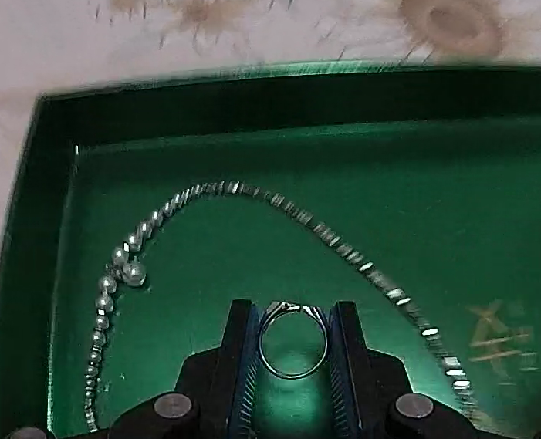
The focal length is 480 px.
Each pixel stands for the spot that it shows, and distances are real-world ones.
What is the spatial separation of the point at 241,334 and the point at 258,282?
0.053m

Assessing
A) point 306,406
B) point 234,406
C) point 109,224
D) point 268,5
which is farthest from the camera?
point 268,5

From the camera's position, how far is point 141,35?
0.663ft

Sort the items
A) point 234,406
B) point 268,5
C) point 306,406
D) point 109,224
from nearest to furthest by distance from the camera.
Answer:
point 234,406 → point 306,406 → point 109,224 → point 268,5

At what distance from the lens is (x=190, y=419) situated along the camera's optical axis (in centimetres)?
7.2

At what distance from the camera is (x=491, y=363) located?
137mm

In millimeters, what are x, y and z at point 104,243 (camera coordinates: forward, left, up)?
(159, 58, -9)

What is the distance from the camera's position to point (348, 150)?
0.174 meters

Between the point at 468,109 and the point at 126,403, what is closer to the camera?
the point at 126,403

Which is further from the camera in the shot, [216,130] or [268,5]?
[268,5]

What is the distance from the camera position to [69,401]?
0.441 ft

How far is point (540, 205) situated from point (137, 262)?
14.9cm

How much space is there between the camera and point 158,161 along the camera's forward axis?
0.174 meters

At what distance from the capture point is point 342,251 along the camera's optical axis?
6.14 inches

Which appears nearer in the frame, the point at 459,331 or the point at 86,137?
the point at 459,331

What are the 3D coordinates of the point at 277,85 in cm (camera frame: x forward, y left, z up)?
(15.9, -0.2, 4.6)

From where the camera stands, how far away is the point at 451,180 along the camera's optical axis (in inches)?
6.60

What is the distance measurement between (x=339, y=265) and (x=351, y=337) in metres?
0.055

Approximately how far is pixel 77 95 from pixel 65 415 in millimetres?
109

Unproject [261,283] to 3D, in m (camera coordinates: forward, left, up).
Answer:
(0.152, 0.003, -0.021)

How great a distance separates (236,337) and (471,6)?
0.200m

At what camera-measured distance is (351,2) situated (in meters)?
0.207

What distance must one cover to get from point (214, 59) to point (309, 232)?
0.284ft
